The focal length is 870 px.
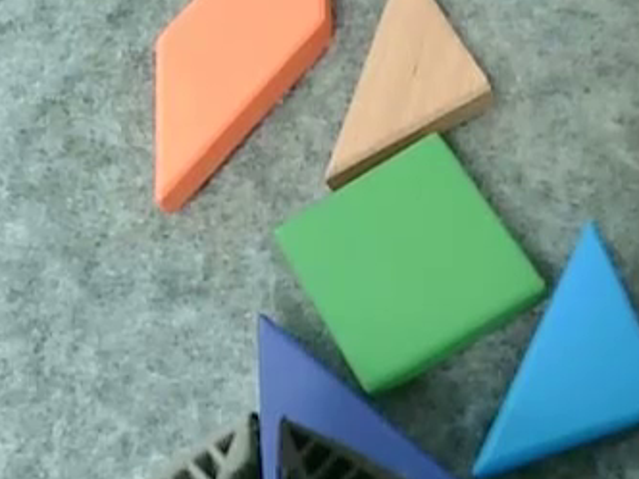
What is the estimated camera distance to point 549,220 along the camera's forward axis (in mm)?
160

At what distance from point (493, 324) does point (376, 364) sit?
2.1 cm

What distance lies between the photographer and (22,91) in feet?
0.606

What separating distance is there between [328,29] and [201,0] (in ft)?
0.093

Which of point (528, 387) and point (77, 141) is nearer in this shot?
point (528, 387)

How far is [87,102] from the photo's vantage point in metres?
0.182

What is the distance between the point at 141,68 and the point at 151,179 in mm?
25

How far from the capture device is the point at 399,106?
0.532 feet

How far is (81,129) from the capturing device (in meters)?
0.180

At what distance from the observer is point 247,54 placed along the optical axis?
172mm

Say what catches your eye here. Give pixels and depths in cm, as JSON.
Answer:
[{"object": "dark blue triangle", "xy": [308, 397], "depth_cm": 14.0}]

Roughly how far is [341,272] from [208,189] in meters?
0.037

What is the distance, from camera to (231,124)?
166mm

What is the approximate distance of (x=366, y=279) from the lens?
0.487ft

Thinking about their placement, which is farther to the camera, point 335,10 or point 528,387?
point 335,10

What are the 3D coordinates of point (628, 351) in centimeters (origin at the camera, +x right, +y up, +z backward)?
(4.8, -1.7, -13.3)

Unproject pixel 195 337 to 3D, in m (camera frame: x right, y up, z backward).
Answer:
(-0.023, -0.018, -0.163)
